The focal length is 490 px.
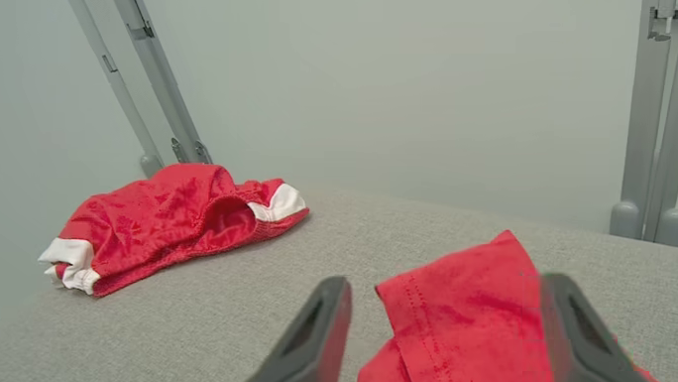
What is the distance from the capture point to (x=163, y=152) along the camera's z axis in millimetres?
1261

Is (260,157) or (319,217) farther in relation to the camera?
(260,157)

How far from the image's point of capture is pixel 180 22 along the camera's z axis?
1.100 m

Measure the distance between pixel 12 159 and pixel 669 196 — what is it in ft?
3.724

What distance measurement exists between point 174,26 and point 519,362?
3.556ft

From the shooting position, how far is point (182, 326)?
42.8 cm

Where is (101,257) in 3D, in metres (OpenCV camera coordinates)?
(-0.238, 0.070, 0.537)

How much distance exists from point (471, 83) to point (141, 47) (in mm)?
788

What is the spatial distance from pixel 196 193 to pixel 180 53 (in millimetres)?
681

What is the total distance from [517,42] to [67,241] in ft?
1.932

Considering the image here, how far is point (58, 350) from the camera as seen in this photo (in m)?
0.452

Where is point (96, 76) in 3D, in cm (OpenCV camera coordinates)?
(-48.9, -22.9, 113.0)

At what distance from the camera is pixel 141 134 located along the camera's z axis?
3.973ft

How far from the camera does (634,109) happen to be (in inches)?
23.40

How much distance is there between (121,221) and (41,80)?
0.633m

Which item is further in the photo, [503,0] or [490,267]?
[503,0]

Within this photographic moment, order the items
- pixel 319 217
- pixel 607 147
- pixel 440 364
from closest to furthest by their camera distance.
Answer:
pixel 440 364 < pixel 319 217 < pixel 607 147

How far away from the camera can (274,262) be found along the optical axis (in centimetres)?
48.0

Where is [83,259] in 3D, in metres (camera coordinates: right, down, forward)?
(-0.252, 0.071, 0.532)

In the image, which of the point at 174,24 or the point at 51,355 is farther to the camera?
the point at 174,24

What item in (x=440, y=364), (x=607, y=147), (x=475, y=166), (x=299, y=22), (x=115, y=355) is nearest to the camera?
(x=440, y=364)

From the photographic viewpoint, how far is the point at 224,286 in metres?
0.464

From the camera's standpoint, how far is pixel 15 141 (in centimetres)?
102.6
